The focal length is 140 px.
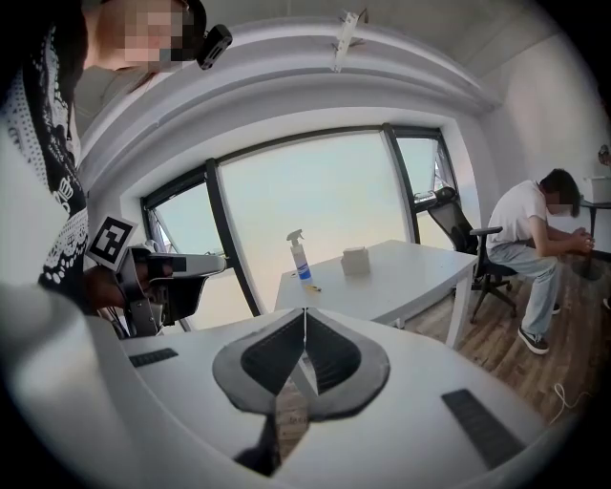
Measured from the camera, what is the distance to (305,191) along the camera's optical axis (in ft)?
3.85

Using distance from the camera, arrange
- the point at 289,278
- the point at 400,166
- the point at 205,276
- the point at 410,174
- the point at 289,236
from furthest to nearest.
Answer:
the point at 410,174, the point at 400,166, the point at 289,278, the point at 289,236, the point at 205,276

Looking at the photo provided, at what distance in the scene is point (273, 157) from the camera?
111.6 centimetres

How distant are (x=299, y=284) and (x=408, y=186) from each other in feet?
4.33

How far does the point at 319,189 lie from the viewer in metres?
1.18

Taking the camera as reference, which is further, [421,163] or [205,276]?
[421,163]

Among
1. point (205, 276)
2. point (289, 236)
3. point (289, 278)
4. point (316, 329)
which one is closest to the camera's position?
point (316, 329)

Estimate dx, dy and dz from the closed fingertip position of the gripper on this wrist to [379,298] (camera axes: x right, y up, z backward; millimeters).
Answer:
(227, -117, -291)

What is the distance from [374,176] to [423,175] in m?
0.78

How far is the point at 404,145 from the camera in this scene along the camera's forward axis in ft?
4.05

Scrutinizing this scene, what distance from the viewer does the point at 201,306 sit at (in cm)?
119.7

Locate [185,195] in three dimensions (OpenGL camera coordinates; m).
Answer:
(-1.147, 0.447, -1.093)

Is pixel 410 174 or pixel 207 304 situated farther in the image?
pixel 410 174

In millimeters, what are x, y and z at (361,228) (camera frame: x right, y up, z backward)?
(488, 125, -1254)

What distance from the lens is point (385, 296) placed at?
1.301 ft

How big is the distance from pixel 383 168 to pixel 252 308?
1.76m

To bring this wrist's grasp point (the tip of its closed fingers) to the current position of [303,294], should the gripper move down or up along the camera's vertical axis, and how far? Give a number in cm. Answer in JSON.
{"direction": "down", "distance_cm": 15.5}

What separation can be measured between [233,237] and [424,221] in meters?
1.88

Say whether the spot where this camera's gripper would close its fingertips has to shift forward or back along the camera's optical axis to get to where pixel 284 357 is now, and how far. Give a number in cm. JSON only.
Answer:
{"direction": "back", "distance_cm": 2.5}

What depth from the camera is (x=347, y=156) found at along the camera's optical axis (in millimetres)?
1168

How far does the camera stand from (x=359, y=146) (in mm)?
1166

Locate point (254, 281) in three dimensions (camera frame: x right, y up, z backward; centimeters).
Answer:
(-47.2, -34.6, -122.5)

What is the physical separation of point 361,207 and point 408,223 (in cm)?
52.7

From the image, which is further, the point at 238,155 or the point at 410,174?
the point at 410,174

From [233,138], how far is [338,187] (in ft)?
3.01

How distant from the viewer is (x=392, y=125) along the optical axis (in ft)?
3.57

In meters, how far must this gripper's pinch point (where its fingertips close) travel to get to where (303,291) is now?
0.50
